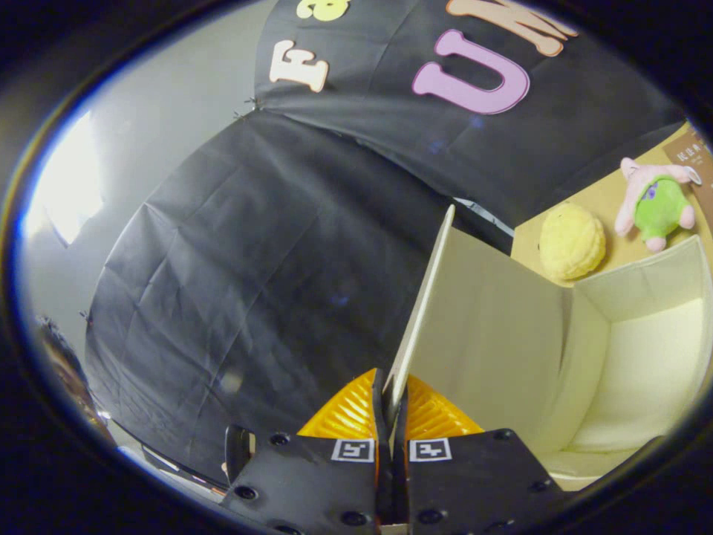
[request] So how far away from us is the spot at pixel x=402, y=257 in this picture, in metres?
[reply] 0.754 m
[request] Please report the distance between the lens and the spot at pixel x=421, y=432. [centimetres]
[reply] 7.3 cm
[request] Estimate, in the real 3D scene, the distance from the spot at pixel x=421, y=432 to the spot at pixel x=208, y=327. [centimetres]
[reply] 76.6 cm
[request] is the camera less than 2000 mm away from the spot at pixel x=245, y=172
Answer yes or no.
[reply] yes
